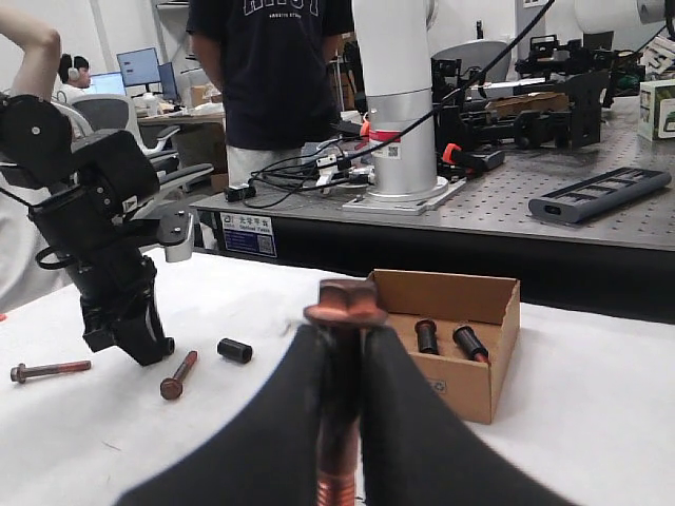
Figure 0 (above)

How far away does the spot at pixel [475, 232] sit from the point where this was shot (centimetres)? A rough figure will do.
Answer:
61
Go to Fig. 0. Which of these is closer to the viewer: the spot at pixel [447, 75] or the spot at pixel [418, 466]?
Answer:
spot at pixel [418, 466]
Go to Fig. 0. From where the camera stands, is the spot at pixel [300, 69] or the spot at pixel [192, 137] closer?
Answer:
spot at pixel [300, 69]
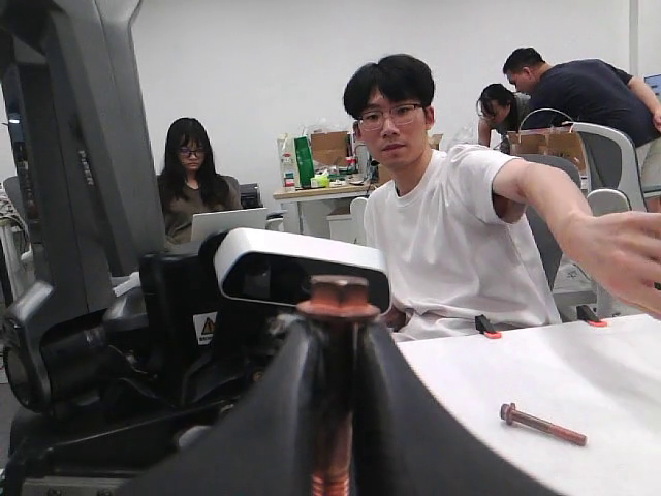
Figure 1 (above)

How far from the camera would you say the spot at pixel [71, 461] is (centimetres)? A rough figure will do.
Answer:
17
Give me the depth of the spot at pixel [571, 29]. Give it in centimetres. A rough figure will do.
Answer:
382
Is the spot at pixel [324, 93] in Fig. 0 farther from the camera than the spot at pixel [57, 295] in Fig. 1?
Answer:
yes
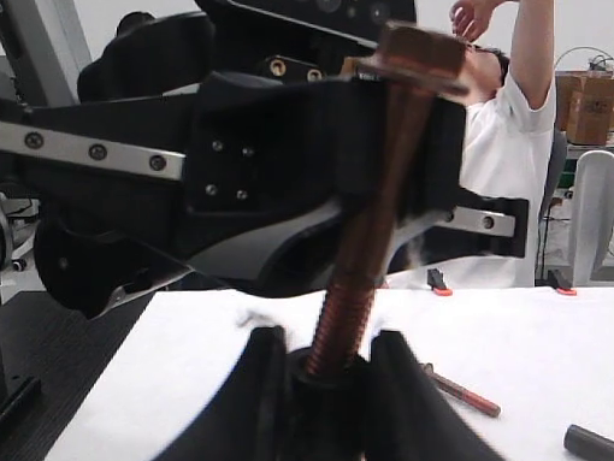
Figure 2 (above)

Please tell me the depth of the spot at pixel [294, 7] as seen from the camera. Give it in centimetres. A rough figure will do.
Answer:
19
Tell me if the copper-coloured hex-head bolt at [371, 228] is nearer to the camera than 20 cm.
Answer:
yes
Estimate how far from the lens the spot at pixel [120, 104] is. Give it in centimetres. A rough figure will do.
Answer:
15
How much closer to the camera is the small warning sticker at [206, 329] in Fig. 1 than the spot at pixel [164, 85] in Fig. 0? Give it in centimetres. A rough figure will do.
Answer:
387
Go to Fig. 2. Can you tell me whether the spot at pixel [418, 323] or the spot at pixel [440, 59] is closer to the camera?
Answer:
spot at pixel [440, 59]
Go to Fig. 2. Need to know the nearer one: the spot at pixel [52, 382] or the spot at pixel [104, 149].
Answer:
spot at pixel [104, 149]
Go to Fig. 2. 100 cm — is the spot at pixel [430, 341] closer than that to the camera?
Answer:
yes
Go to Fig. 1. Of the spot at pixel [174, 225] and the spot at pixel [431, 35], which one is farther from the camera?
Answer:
spot at pixel [431, 35]
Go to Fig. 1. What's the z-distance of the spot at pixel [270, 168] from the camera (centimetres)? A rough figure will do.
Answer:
375
